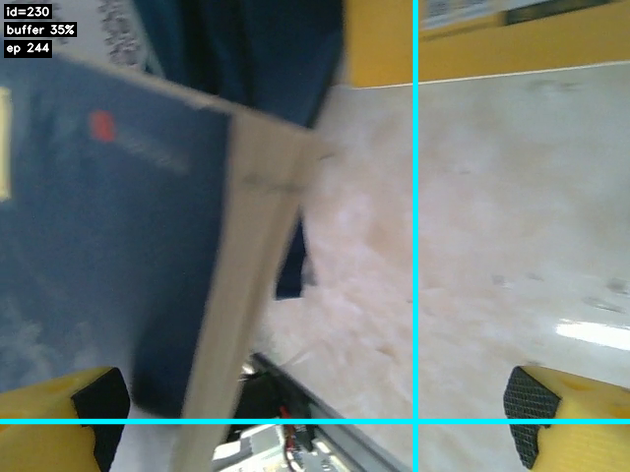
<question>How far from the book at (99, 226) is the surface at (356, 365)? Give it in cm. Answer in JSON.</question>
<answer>{"estimate_cm": 25.7}</answer>
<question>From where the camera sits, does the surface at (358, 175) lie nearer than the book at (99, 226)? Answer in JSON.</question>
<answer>{"estimate": false}</answer>
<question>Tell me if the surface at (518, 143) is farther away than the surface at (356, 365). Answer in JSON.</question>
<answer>{"estimate": false}</answer>
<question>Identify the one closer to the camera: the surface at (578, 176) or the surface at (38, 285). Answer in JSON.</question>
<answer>{"estimate": "surface at (38, 285)"}</answer>
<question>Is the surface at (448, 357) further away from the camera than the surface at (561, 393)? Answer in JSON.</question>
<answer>{"estimate": true}</answer>
